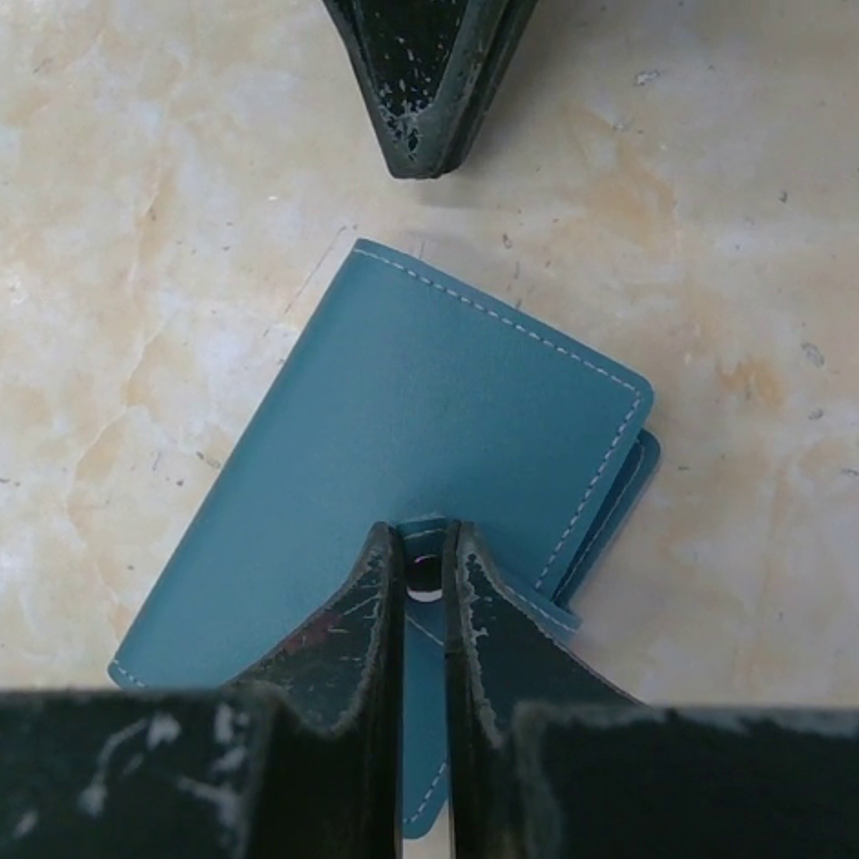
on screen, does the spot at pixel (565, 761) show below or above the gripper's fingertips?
below

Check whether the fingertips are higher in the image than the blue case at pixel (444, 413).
no

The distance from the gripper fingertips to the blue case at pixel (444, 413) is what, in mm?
26mm

